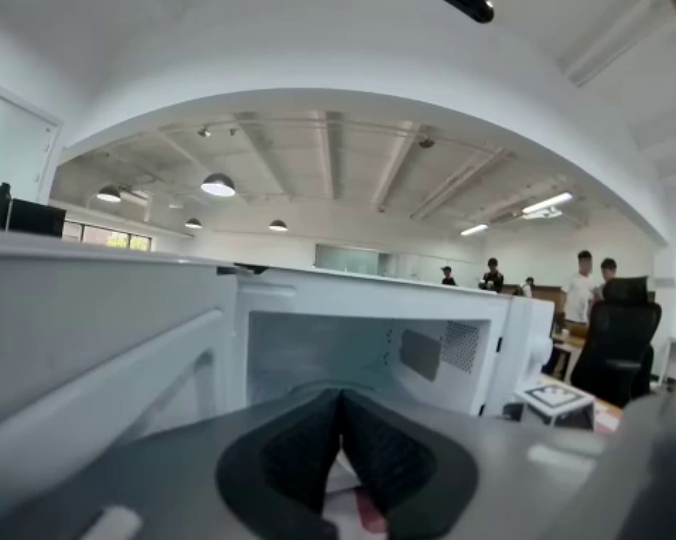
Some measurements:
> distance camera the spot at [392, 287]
180 mm
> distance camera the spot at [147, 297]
42 mm
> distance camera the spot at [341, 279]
163 mm
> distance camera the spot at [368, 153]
3325 mm
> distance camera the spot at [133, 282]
37 mm
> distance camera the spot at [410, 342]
383 mm
